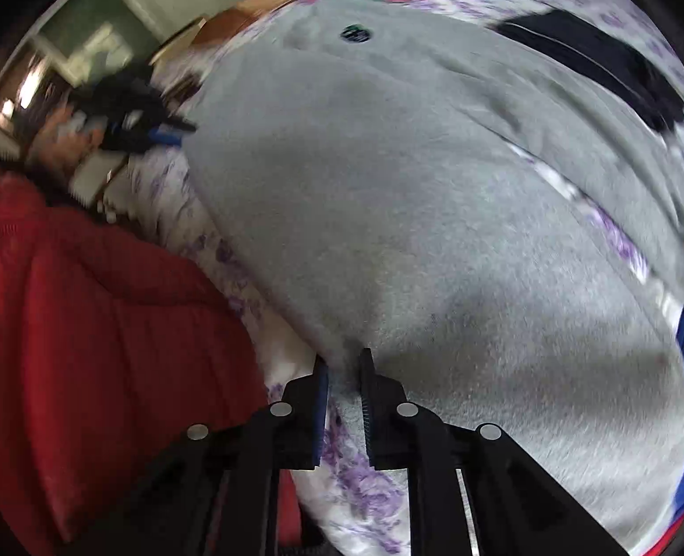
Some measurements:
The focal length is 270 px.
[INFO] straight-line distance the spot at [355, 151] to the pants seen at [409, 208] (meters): 0.05
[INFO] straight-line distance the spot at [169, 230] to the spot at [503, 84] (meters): 0.34
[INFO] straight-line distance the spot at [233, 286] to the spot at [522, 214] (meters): 0.17
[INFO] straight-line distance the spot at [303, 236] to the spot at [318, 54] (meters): 0.21
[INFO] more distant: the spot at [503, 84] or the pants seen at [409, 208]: spot at [503, 84]
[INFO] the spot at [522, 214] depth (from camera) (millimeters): 109
